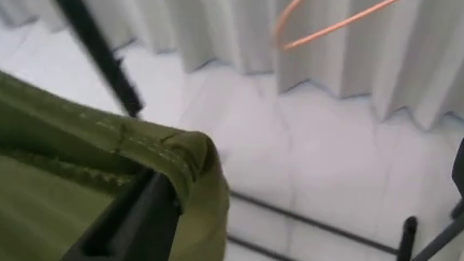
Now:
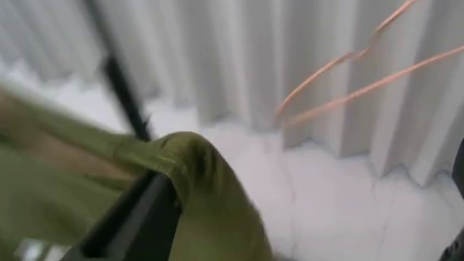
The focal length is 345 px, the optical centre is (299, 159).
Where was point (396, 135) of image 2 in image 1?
[401, 75]
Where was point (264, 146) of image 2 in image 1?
[257, 90]
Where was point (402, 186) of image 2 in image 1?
[406, 130]
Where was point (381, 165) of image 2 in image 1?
[384, 109]
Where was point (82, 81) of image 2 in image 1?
[51, 25]
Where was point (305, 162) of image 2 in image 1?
[302, 108]
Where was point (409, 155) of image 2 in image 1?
[414, 96]
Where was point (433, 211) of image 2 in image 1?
[438, 155]
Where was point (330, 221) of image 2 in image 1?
[330, 170]
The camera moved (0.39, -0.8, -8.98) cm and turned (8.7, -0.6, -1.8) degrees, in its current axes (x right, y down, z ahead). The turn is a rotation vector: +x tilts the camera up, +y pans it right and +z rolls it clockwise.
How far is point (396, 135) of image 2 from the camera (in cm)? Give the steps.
In image 1: (401, 75)
Lens distortion: small
Corrected for the turn = (401, 75) rotated by (-8.7, 0.6, 1.8) degrees = (404, 132)
Parallax in x = 404 - 396 = 8 px, too small to triangulate
Depth: about 129.1 cm
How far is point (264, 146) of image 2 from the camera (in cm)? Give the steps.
In image 1: (257, 90)
Lens distortion: small
Corrected for the turn = (257, 90) rotated by (-8.7, 0.6, 1.8) degrees = (263, 142)
Parallax in y = 142 - 146 = -4 px, too small to triangulate
Depth: about 152.7 cm
